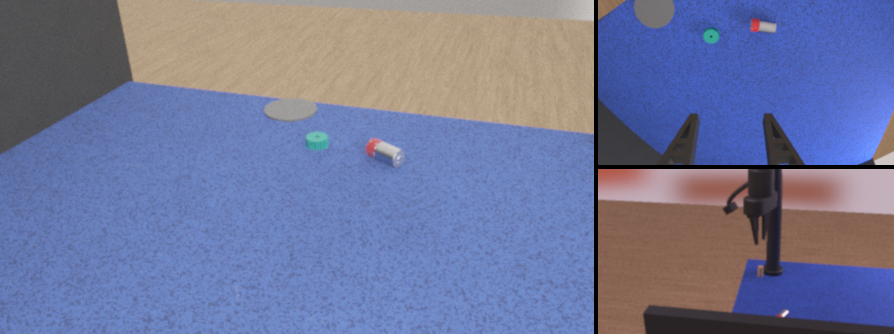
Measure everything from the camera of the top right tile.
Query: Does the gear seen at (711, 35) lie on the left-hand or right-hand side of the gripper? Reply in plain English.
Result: In the photo, the gear seen at (711, 35) is found to the left of the gripper.
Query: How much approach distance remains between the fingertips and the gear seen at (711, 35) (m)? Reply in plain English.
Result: Only counting the approach direction, the gear seen at (711, 35) is forward of the fingertip plane by 0.276 metres.
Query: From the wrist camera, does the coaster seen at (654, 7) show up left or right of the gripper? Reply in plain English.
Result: Measured against the claw, the coaster seen at (654, 7) lies left.
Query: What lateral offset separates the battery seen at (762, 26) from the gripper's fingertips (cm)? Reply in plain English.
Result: For the fingers to line up with the battery seen at (762, 26), the hand should shift 5.6 centimetres right.
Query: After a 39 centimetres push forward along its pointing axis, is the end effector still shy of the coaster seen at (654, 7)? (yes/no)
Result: no
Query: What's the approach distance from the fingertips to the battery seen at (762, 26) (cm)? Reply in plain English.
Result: The along-axis distance from the fingertips to the battery seen at (762, 26) works out to 26.7 centimetres.
